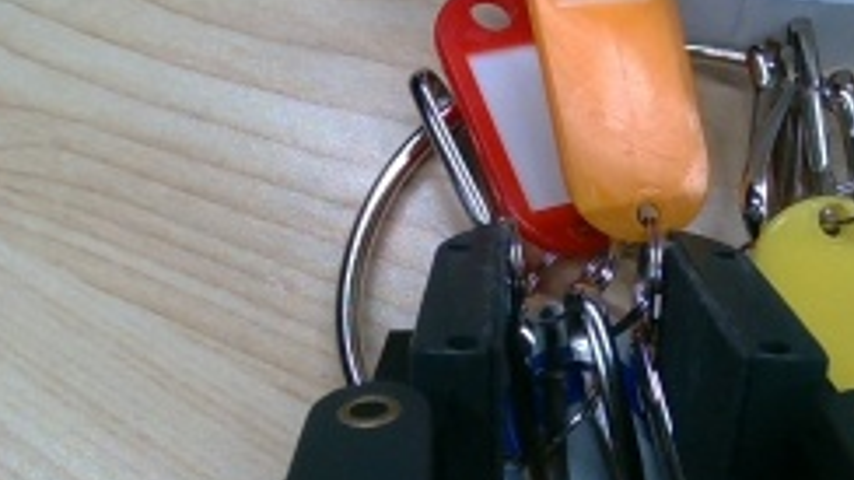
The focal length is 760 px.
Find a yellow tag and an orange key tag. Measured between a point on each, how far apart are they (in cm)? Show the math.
Yellow tag: at (841, 275), depth ≈ 8.9 cm
Orange key tag: at (603, 15), depth ≈ 9.9 cm
Offset in the image plane ≈ 4.3 cm
Depth offset = 9.9 - 8.9 = 1.0 cm
Distance = √(offset in the image plane² + depth offset²) = √(4.3² + 1.0²) = 4.4 cm
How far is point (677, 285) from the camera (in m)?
0.088
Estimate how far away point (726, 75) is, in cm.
13.4
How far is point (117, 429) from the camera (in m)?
0.109
